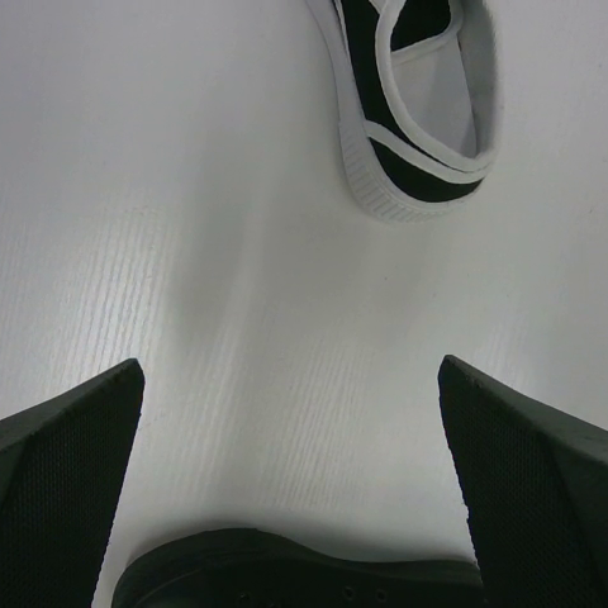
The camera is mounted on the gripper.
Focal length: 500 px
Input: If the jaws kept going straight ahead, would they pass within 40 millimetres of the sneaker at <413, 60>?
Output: no
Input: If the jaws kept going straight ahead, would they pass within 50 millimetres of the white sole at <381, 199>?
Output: no
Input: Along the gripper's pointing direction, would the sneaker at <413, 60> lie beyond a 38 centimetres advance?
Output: no
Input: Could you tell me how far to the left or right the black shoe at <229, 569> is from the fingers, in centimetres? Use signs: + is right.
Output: -3.3
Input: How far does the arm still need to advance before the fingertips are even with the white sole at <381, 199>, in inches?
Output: 5.3
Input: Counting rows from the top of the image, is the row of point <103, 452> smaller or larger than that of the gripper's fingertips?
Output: larger
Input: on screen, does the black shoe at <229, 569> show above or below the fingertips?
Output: below
